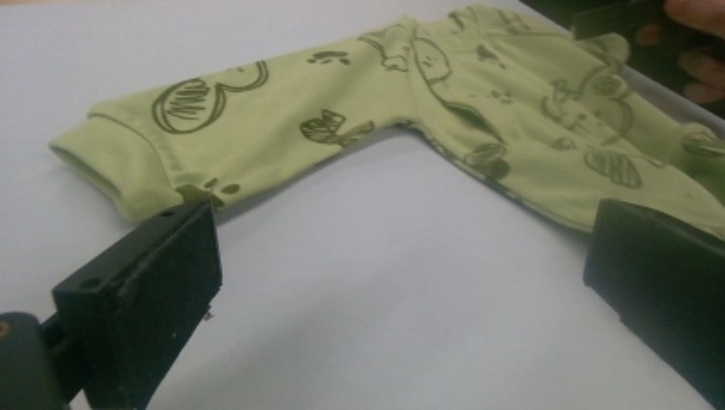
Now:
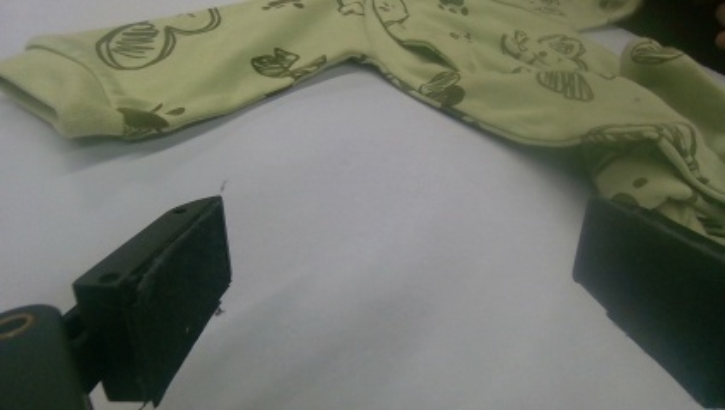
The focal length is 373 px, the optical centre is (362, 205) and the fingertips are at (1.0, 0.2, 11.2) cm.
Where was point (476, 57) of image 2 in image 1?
[519, 123]
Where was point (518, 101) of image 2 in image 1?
[564, 182]
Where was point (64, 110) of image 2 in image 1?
[130, 195]
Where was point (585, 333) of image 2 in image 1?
out of view
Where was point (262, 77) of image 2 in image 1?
[311, 144]
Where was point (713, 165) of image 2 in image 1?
out of view
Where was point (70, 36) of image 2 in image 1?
[129, 101]
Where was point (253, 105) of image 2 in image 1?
[303, 176]
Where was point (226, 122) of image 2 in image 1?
[276, 195]
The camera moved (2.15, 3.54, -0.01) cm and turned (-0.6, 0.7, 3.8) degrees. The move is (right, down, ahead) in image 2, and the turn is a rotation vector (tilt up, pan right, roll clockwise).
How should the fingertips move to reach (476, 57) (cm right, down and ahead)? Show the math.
In image 1: (519, 123)
Lens distortion: small
Without the rotation = (519, 123) rotated by (0.6, -0.7, -3.8) degrees = (508, 109)
Parallax in y = 109 - 57 = 52 px
Pixels from centre = 109 - 205 = -96 px
Depth = (focal length * move down - pixels from centre * move ahead) / parallax = (373 * 3.54 - (-96) * (-0.01)) / 52 = (1320.42 - 0.96) / 52 = 1319.46 / 52 = 25.4 cm
Right of the camera = (x - centre x) * depth / focal length = (476 - 362) * 25.4 / 373 = 7.8 cm
Down from the camera = (y - centre y) * depth / focal length = (57 - 205) * 25.4 / 373 = -10.1 cm
From the fingertips = (right, down, depth) - fingertips = (7.8, -10.1, 25.4) - (1.0, 0.2, 11.2) = (6.8, -10.3, 14.2) cm
Is that point where the fingertips would close? no
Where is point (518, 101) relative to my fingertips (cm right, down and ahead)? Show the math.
In image 1: (564, 182)
Lens distortion: small
Without the rotation = (564, 182) rotated by (0.6, -0.7, -3.8) degrees = (556, 165)
Parallax in y = 165 - 101 = 64 px
Pixels from centre = 165 - 205 = -40 px
Depth = (focal length * move down - pixels from centre * move ahead) / parallax = (373 * 3.54 - (-40) * (-0.01)) / 64 = (1320.42 - 0.4) / 64 = 1320.02 / 64 = 20.6 cm
Right of the camera = (x - centre x) * depth / focal length = (518 - 362) * 20.6 / 373 = 8.6 cm
Down from the camera = (y - centre y) * depth / focal length = (101 - 205) * 20.6 / 373 = -5.7 cm
From the fingertips = (right, down, depth) - fingertips = (8.6, -5.7, 20.6) - (1.0, 0.2, 11.2) = (7.6, -5.9, 9.4) cm
Is that point where the fingertips would close? no
